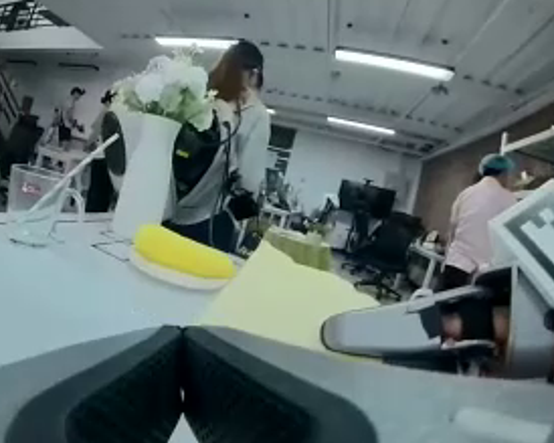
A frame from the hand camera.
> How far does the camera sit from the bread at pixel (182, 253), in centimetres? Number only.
44.8
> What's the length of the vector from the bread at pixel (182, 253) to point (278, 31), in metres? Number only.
3.798
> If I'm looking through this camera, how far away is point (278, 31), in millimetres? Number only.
3404
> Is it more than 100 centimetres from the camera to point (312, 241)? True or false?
true
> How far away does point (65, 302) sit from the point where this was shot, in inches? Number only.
9.7
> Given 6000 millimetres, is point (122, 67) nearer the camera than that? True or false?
true
